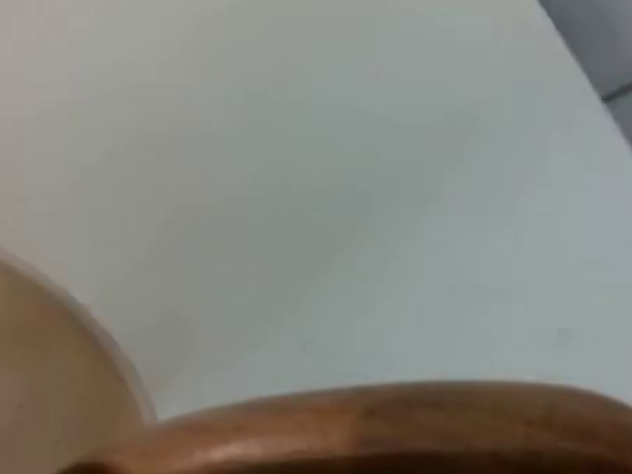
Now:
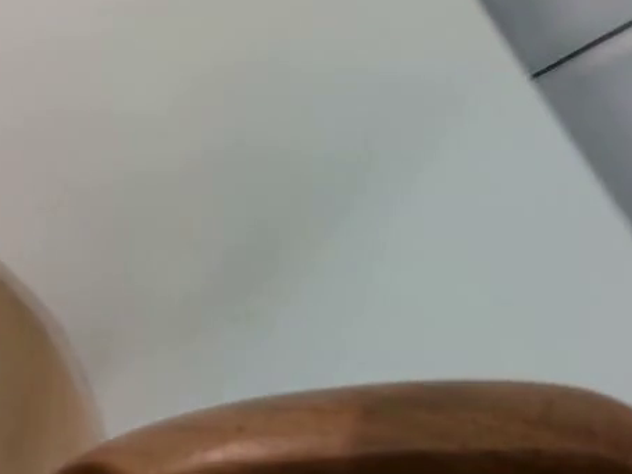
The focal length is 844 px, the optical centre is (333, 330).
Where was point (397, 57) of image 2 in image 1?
[469, 79]
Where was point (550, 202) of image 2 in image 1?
[619, 226]
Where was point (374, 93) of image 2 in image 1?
[445, 115]
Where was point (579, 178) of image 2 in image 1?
out of view
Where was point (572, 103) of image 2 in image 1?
out of view
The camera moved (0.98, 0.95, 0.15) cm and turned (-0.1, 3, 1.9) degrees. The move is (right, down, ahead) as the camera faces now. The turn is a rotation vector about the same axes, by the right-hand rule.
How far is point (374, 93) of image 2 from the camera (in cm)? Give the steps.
Same point in image 1: (445, 115)
Lens distortion: small
Without the rotation = (445, 115) rotated by (0.1, -3, -1.9) degrees = (393, 112)
Shift in x = 393 - 374 = 19 px
Pixels from centre = 393 - 333 = 60 px
Depth = (focal length · move right - pixels from centre · move ahead) / shift = (844 · 0.98 - 60 · 0.15) / 19 = (827.12 - 9) / 19 = 818.12 / 19 = 43.1 cm
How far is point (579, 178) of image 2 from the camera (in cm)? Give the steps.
Same point in image 1: out of view, so can't triangulate
Estimated depth ≈ 49.4 cm
